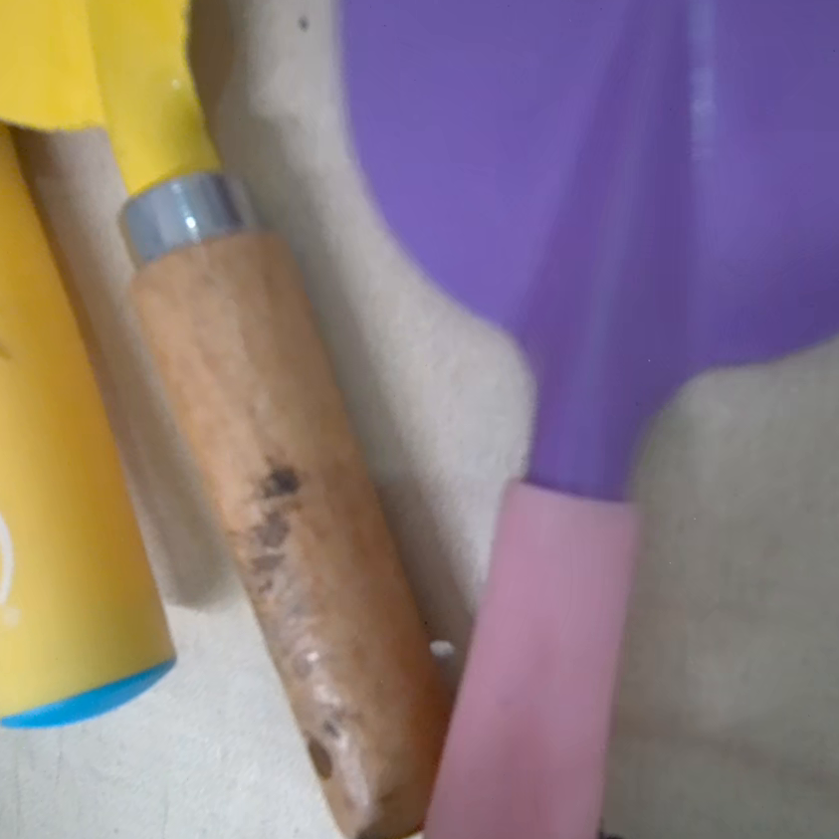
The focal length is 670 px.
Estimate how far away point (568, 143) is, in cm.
8.0
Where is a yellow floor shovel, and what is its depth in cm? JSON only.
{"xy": [34, 10], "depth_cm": 9.5}
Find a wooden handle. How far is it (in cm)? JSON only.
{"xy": [220, 300], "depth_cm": 8.5}
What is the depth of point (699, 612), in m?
0.092
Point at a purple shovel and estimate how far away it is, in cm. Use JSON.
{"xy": [691, 117], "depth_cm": 7.4}
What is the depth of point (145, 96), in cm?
8.8
